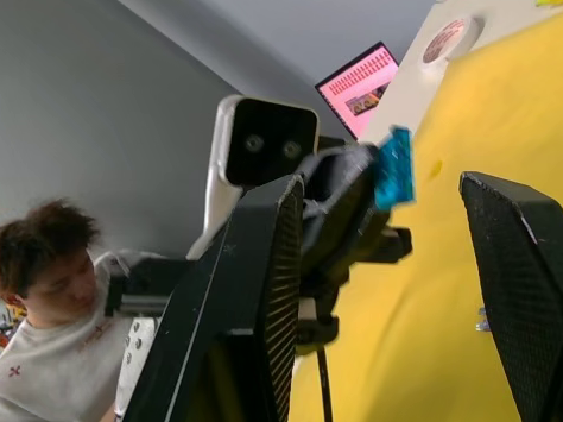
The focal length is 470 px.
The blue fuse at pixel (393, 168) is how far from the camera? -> 12.0 cm
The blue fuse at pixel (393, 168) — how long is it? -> 2.1 cm
